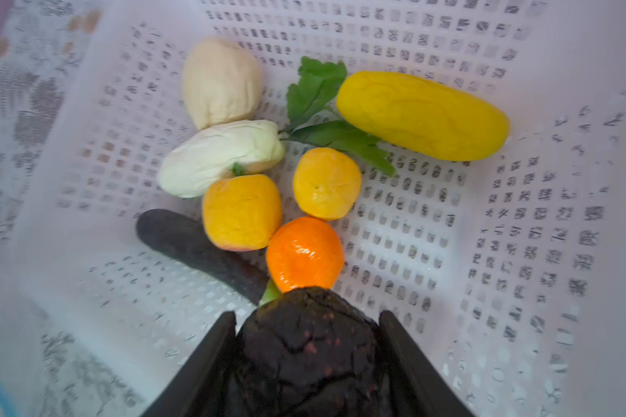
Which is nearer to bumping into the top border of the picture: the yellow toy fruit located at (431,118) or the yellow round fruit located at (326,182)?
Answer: The yellow toy fruit
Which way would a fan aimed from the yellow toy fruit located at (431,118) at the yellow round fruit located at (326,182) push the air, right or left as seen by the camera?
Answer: Left
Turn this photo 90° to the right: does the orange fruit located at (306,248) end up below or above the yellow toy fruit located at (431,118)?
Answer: Above
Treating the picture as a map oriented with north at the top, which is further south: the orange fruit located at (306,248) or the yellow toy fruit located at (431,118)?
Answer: The orange fruit
